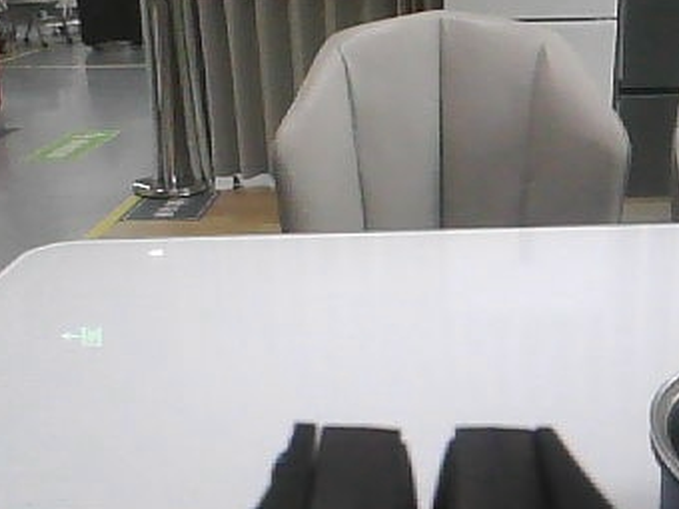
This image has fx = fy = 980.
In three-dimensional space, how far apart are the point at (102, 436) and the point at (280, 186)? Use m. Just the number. 0.742
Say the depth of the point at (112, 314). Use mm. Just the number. 751
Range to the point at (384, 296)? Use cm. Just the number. 76.5
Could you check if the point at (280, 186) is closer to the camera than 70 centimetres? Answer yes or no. no
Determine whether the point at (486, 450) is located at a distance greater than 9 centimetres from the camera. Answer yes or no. yes
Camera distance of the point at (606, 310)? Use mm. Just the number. 715
